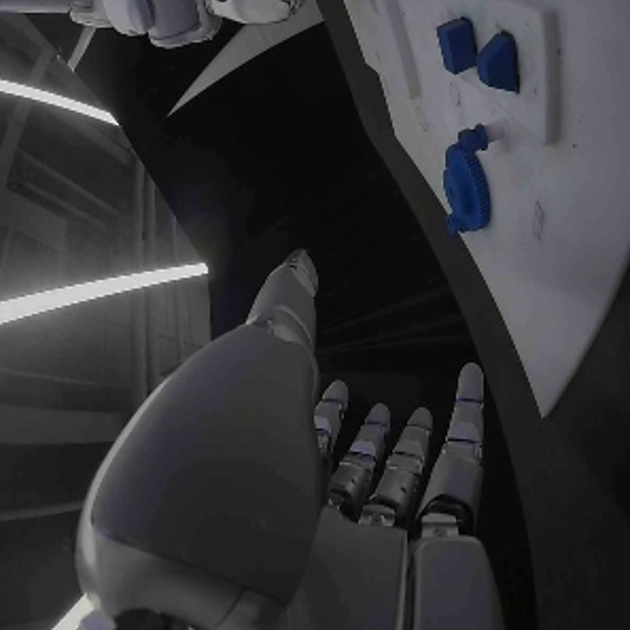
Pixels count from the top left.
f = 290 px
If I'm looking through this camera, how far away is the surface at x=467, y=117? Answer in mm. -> about 178 mm
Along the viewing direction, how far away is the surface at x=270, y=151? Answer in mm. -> about 1416 mm
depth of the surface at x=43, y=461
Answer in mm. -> about 1394 mm
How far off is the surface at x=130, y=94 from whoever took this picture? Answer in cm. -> about 115.6 cm
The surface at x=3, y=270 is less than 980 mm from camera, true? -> no
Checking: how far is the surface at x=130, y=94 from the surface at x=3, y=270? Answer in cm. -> about 160.8 cm
